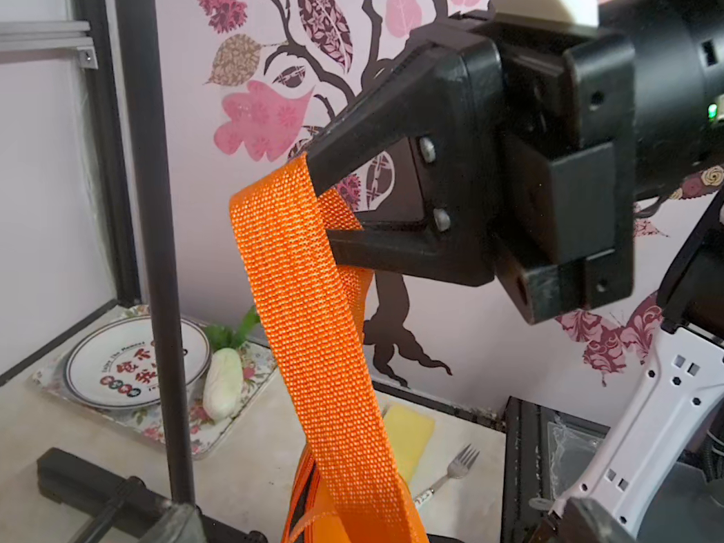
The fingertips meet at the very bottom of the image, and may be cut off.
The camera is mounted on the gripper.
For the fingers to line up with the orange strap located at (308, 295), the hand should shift 2.1 centimetres to the left.
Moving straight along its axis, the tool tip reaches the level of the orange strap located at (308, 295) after 6.4 centimetres.
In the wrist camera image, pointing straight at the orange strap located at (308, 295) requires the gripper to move up.
